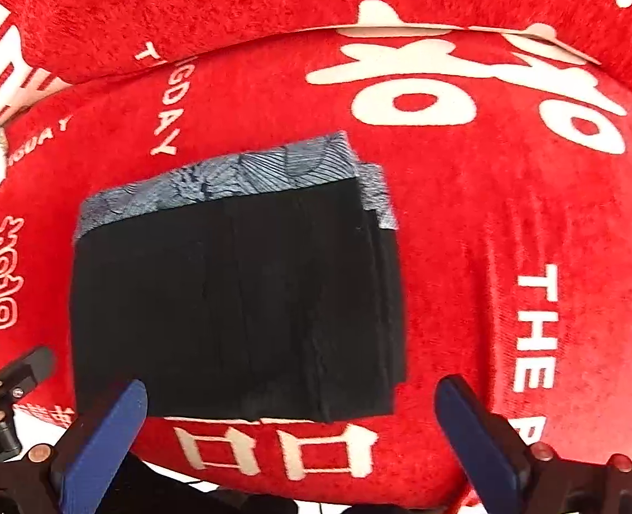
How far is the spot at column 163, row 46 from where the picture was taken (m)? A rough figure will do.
Roughly 0.31 m from the viewpoint.
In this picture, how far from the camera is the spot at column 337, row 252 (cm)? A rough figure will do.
Looks like 22 cm.
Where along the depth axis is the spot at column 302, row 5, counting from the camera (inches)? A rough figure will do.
Depth: 11 in.
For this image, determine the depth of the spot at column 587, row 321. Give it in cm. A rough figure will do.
Somewhere near 24 cm.
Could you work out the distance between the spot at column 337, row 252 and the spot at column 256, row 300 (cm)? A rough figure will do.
Around 6 cm, point to point.
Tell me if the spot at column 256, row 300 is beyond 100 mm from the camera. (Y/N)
Y.
